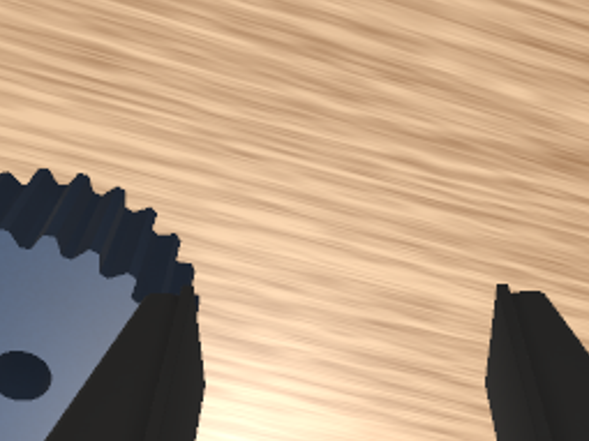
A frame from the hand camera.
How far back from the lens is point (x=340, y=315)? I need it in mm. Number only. 162
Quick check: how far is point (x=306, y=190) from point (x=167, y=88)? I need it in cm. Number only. 3.1
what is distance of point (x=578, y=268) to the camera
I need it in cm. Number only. 15.8
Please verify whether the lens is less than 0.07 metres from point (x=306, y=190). Nope.
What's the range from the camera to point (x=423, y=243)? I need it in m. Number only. 0.155
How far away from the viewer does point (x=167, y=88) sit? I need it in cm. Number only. 14.1
